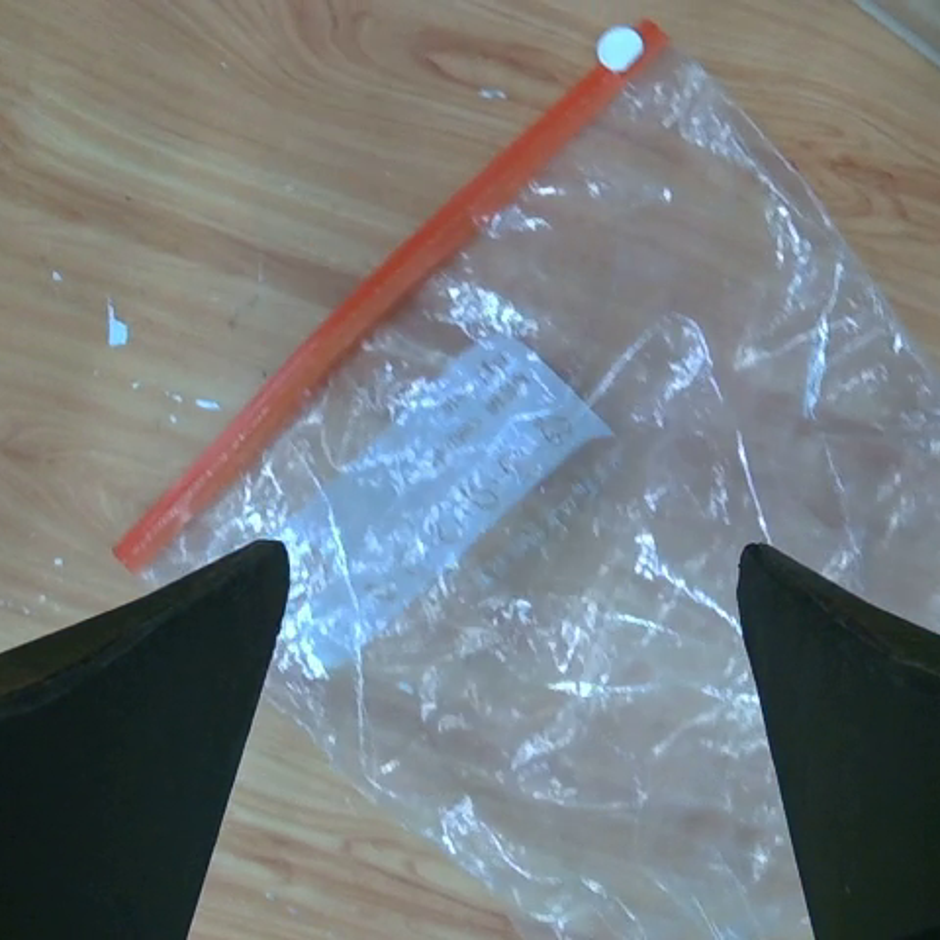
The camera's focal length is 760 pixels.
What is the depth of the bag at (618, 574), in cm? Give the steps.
Physical size ≈ 26.3 cm
Edges: (390, 809), (884, 301)
Apparent size = √((884 - 390)² + (809 - 301)²) = 709 px
Distance from the camera = focal length · physical size / apparent size = 760 · 26.3 / 709 = 28.2 cm
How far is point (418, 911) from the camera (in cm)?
28.3
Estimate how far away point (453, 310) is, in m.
0.276
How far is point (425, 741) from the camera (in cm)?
28.0
